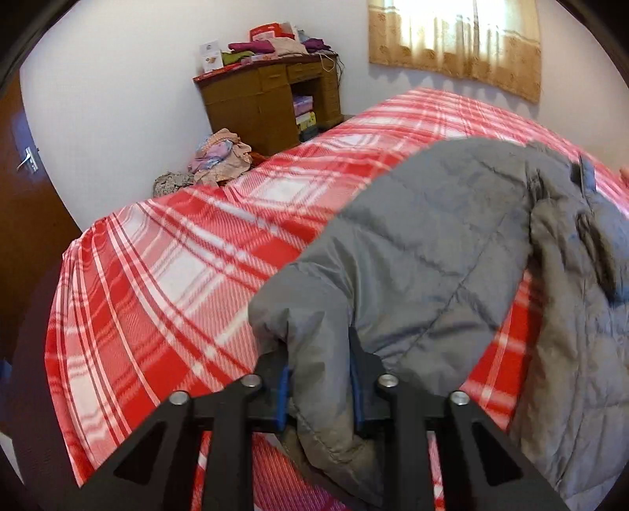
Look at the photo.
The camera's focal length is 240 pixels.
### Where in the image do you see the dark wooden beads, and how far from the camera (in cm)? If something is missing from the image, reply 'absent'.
absent

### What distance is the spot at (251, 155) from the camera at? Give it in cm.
146.4cm

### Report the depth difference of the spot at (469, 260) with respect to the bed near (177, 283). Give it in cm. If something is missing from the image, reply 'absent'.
-4.0cm

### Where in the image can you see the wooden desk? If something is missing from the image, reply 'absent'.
(271, 102)

